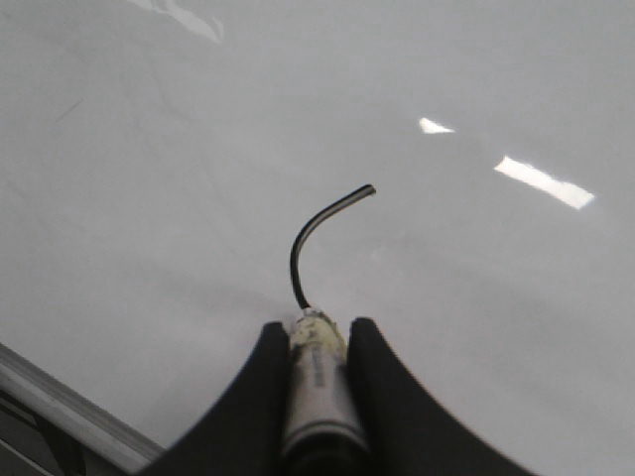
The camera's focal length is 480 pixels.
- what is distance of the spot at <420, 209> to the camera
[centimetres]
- approximately 17.9 centimetres
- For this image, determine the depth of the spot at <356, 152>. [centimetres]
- approximately 18.1 centimetres
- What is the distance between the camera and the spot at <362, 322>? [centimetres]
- approximately 11.2 centimetres
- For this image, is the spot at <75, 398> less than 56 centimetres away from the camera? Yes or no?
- yes
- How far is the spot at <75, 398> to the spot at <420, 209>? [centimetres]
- approximately 18.1 centimetres
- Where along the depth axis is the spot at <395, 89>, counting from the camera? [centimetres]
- approximately 17.4 centimetres
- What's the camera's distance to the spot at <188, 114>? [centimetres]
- approximately 19.5 centimetres
